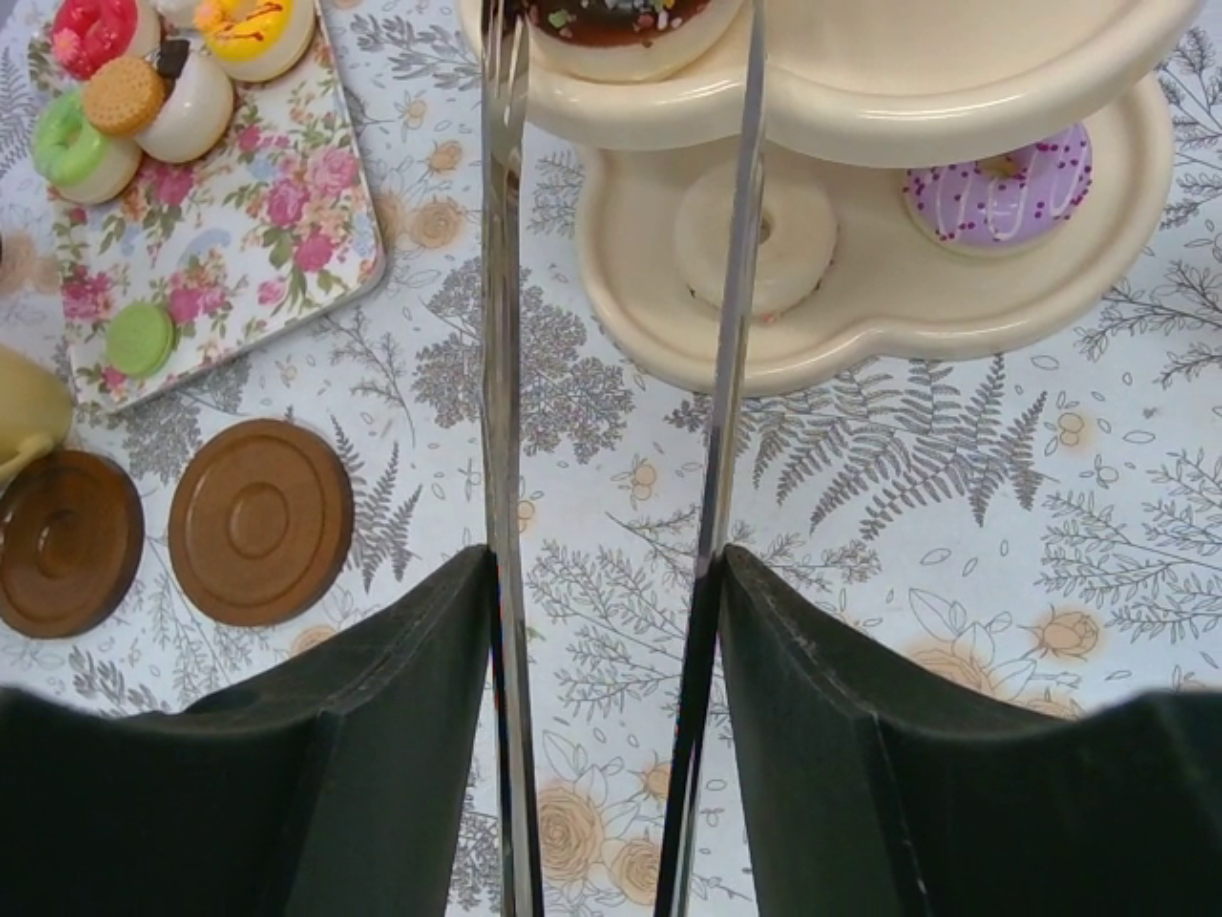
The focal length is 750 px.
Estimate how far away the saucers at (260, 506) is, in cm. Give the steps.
True size ≈ 10.8 cm
Opposite edges: (260, 419), (260, 625)
Apparent size = 625 - 419 = 206 px
Distance from the camera = focal length × true size / apparent size = 750 × 10.8 / 206 = 39.3 cm
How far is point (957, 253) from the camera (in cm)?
31.2
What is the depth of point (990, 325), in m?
0.304
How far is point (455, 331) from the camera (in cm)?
38.9
